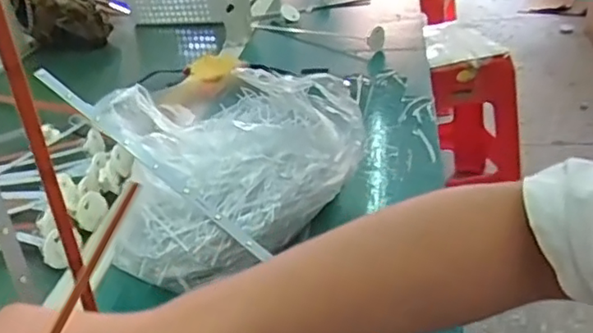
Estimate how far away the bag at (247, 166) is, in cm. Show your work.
Opposite edges: (102, 112), (361, 112)
Physical size ≈ 23.9 cm
Size in pixels = 361 - 102 = 259 px
Focal length ≈ 600 px
Distance from the camera = focal length × physical size / size in pixels = 600 × 23.9 / 259 = 55.4 cm
